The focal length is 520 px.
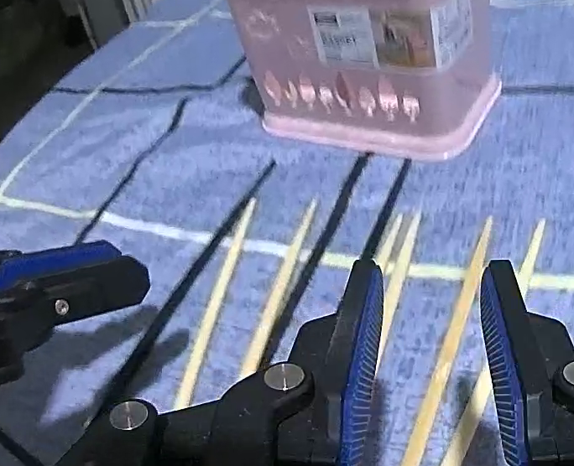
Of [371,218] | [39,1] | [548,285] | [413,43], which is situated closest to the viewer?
[548,285]

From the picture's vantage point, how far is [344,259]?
0.245 meters

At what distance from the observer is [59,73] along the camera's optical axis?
2642 millimetres

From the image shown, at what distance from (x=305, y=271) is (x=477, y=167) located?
10.5cm

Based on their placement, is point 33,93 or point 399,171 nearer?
point 399,171

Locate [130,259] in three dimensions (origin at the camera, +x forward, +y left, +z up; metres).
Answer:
(0.196, 0.062, -0.012)

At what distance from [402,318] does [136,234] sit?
0.174 meters

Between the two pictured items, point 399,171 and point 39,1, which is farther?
point 39,1

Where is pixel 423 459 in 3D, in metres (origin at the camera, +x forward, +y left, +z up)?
(0.165, -0.042, -0.081)

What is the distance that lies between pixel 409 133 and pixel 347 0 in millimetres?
84

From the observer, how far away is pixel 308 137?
12.80 inches

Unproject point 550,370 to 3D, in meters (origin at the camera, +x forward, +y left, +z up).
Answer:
(0.077, -0.042, -0.025)

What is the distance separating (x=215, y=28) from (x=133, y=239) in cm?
31.2

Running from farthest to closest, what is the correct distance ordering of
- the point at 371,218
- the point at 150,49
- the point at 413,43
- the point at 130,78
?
the point at 150,49
the point at 130,78
the point at 371,218
the point at 413,43

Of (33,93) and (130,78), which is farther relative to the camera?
(33,93)

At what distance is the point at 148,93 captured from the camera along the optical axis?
0.448 metres

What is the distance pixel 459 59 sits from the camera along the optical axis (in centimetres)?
24.9

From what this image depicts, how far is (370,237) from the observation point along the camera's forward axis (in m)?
0.248

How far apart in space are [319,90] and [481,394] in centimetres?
19.8

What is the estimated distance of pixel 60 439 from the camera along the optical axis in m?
0.219

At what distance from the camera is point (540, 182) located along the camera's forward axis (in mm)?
235

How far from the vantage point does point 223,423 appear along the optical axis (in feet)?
0.249

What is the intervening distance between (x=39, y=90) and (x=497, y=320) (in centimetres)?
294.9
